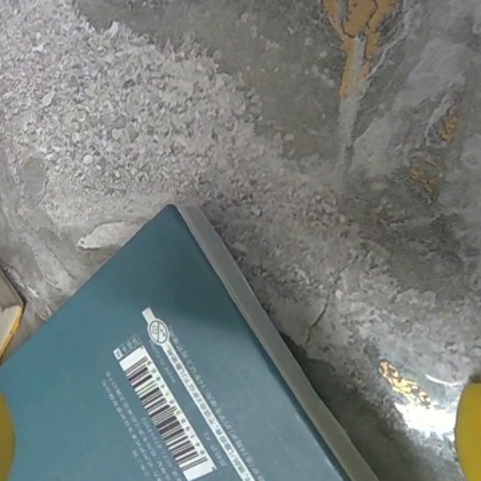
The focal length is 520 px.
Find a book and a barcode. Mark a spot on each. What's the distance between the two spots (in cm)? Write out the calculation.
Book: at (169, 416), depth ≈ 11.3 cm
Barcode: at (190, 454), depth ≈ 11.2 cm
Offset in the image plane ≈ 0.9 cm
Depth offset = 11.3 − 11.2 = 0.1 cm
Total distance = √(offset in the image plane² + depth offset²) = √(0.9² + 0.1²) = 0.9 cm
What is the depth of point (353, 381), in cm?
10.4
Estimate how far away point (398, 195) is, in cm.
9.2
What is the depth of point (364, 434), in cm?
10.5
